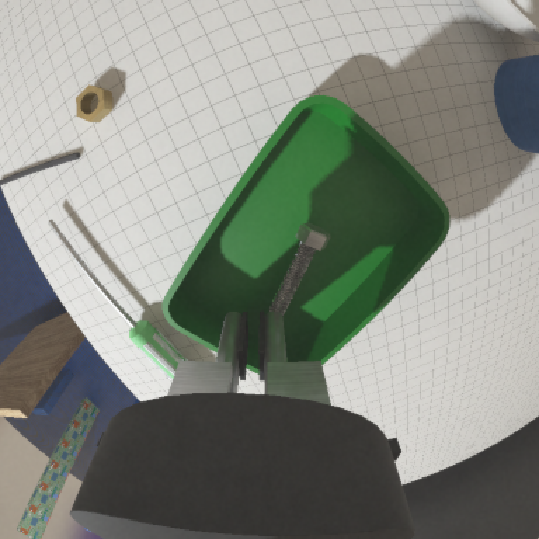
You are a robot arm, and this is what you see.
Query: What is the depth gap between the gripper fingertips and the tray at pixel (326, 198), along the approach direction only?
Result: 0.3 inches along the approach axis.
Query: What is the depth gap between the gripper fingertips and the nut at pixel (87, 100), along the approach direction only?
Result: 0.3 inches along the approach axis.
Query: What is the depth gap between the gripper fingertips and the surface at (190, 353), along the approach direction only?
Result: 0.6 inches along the approach axis.
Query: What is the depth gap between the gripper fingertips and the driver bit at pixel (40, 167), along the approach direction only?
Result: 0.4 inches along the approach axis.
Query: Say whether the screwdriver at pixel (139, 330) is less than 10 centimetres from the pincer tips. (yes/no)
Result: yes
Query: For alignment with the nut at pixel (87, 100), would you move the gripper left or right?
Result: It's left for the nut at pixel (87, 100).
